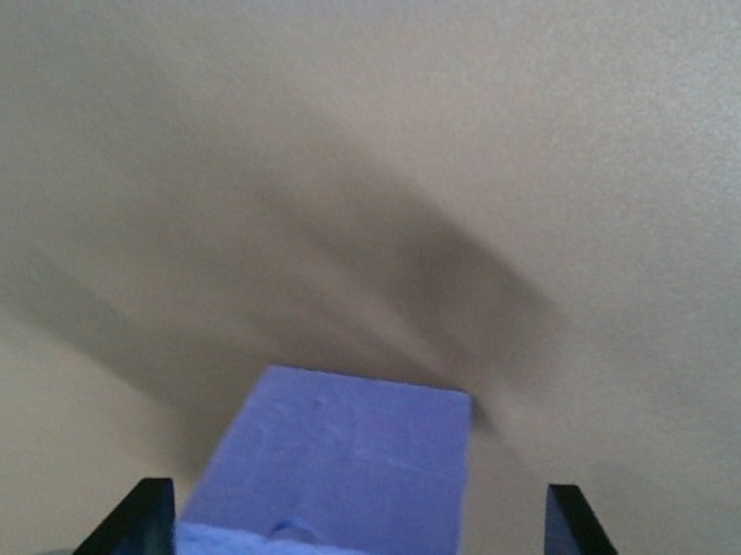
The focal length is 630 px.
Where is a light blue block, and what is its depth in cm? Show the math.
Location: (318, 534)
Edges: (185, 508), (457, 536)
Apparent span = sqrt((457 - 185)^2 + (536 - 508)^2) = 273 px
Physical span: about 5.7 cm
Distance = focal length * physical span / apparent span = 630 * 5.7 / 273 = 13.2 cm
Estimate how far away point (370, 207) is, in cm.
15.8
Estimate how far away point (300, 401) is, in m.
0.166
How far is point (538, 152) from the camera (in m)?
0.146
